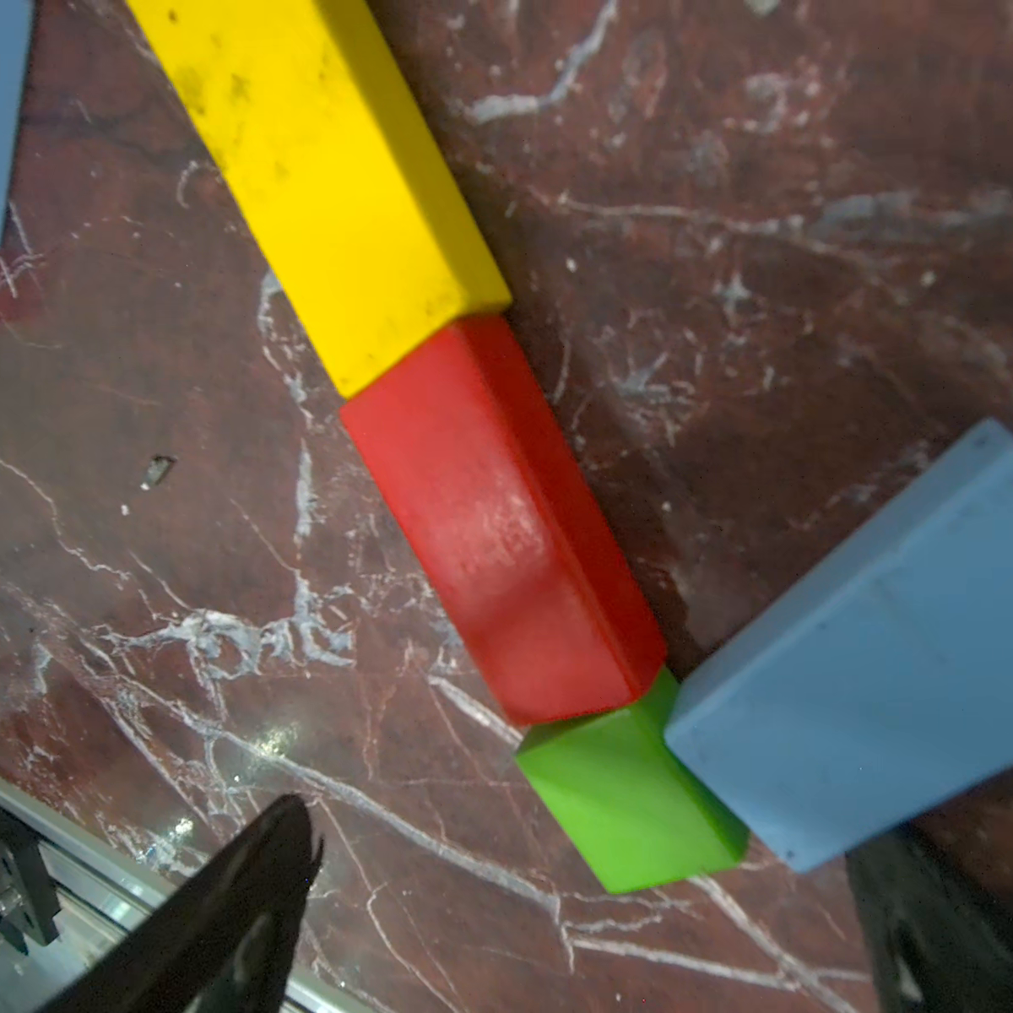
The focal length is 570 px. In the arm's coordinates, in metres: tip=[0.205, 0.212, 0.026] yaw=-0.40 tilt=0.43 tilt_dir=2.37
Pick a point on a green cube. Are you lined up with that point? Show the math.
Green cube: pixel (641, 817)
Spot straight below the gripper: (589, 800)
Error right in the picture: about 0.010 m
Error up in the picture: about 0.000 m
Picture right, in the arm's axes = (cos(yaw), sin(yaw)) = (cos(-0.40), sin(-0.40)) = (0.921, -0.389)
Picture up, in the arm's axes = (-sin(yaw), cos(yaw)) = (0.389, 0.921)
Move = error right * picture right + error up * picture up = 0.010 * (0.921, -0.389) + 0.000 * (0.389, 0.921) = (0.009, -0.004) m
New position = tip + move = (0.205, 0.212) + (0.009, -0.004) = (0.214, 0.208) m
Distance to move = sqrt(0.009^2 + (-0.004)^2) = 0.010 m
Lined up (within 0.02 m)? 0.010 < 0.02, so yes
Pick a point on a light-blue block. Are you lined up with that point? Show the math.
Light-blue block: pixel (985, 620)
Spot straight below the gripper: (589, 800)
Error right in the picture: about 0.049 m
Error up in the picture: about 0.045 m
Picture right, in the arm's axes = (cos(yaw), sin(yaw)) = (cos(-0.40), sin(-0.40)) = (0.921, -0.389)
Picture up, in the arm's axes = (-sin(yaw), cos(yaw)) = (0.389, 0.921)
Move = error right * picture right + error up * picture up = 0.049 * (0.921, -0.389) + 0.045 * (0.389, 0.921) = (0.063, 0.022) m
New position = tip + move = (0.205, 0.212) + (0.063, 0.022) = (0.268, 0.234) m
Distance to move = sqrt(0.063^2 + 0.022^2) = 0.067 m
Lined up (within 0.02 m)? 0.067 >= 0.02, so no
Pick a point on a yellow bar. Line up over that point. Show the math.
Yellow bar: pixel (293, 89)
Spot straight below the gripper: (589, 800)
Error right in the picture: about -0.045 m
Error up in the picture: about 0.103 m
Picture right, in the arm's axes = (cos(yaw), sin(yaw)) = (cos(-0.40), sin(-0.40)) = (0.921, -0.389)
Picture up, in the arm's axes = (-sin(yaw), cos(yaw)) = (0.389, 0.921)
Move = error right * picture right + error up * picture up = -0.045 * (0.921, -0.389) + 0.103 * (0.389, 0.921) = (-0.001, 0.112) m
New position = tip + move = (0.205, 0.212) + (-0.001, 0.112) = (0.204, 0.324) m
Distance to move = sqrt((-0.001)^2 + 0.112^2) = 0.112 m
Lined up to begin with (within 0.02 m)? 0.112 >= 0.02, so no
